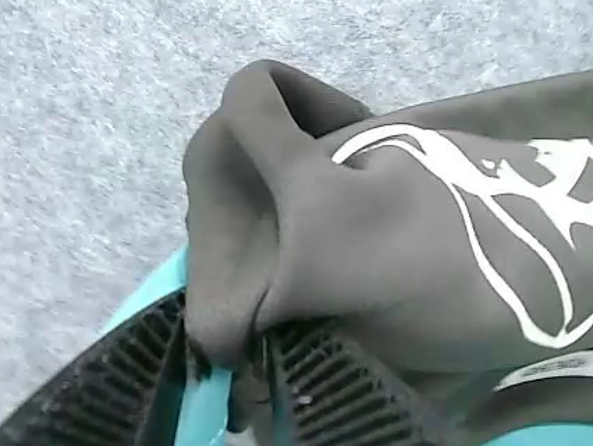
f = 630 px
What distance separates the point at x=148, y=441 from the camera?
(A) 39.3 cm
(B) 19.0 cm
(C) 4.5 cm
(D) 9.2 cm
D

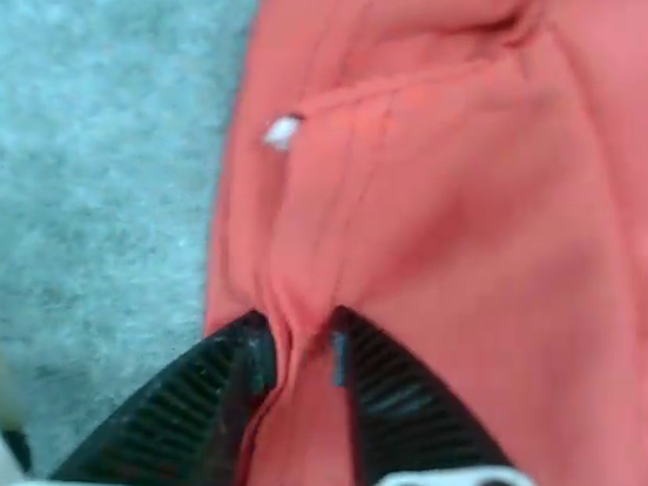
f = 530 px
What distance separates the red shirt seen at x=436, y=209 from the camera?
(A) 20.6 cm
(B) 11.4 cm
B

